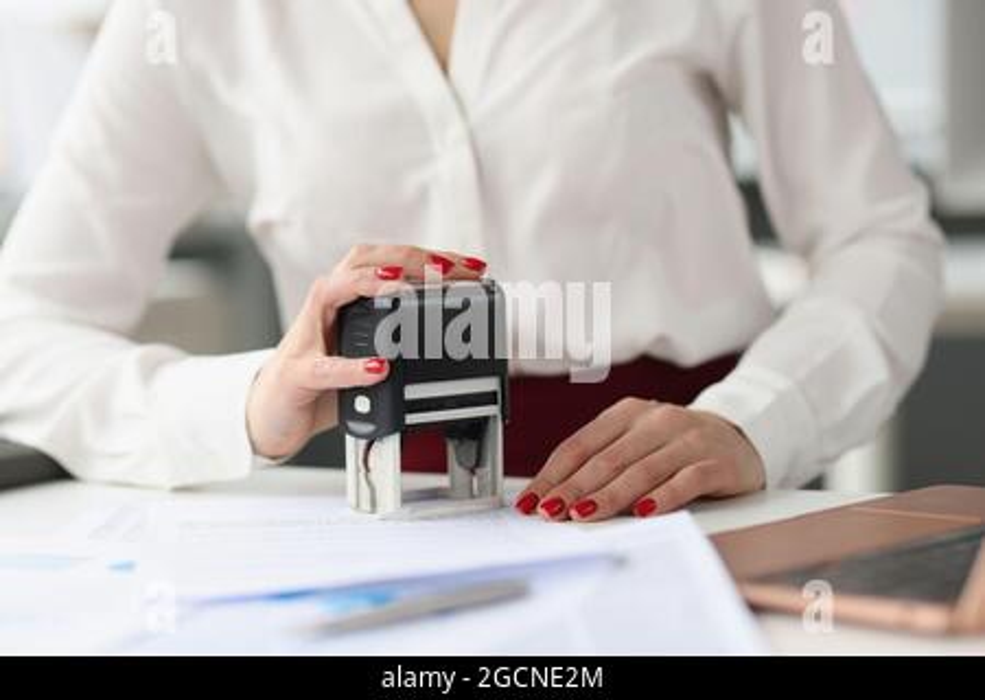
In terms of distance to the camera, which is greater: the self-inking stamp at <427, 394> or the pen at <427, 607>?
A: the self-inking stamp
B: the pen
A
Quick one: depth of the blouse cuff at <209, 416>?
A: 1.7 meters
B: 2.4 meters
A
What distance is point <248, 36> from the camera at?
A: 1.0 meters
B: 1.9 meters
B
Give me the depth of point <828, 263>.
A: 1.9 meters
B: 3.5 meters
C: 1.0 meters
A
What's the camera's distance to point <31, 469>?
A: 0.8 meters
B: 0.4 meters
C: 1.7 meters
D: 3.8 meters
C
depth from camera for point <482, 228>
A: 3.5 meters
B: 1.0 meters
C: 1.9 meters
C
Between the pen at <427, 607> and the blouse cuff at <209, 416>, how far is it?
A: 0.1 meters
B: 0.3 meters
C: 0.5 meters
C
